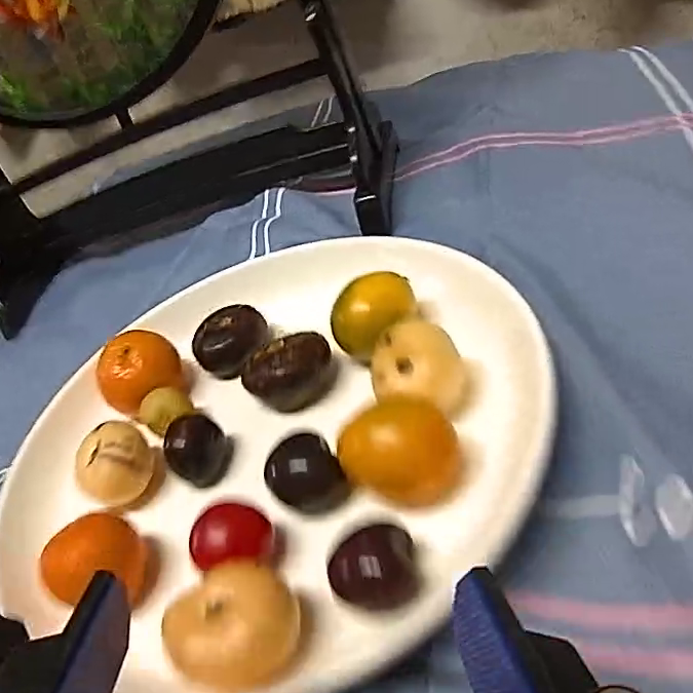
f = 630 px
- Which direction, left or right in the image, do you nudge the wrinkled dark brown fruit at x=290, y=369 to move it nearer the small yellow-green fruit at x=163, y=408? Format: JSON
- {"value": "left"}
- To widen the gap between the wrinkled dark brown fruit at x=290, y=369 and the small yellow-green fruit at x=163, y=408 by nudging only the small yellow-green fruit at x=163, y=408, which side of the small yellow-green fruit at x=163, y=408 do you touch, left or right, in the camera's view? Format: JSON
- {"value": "right"}
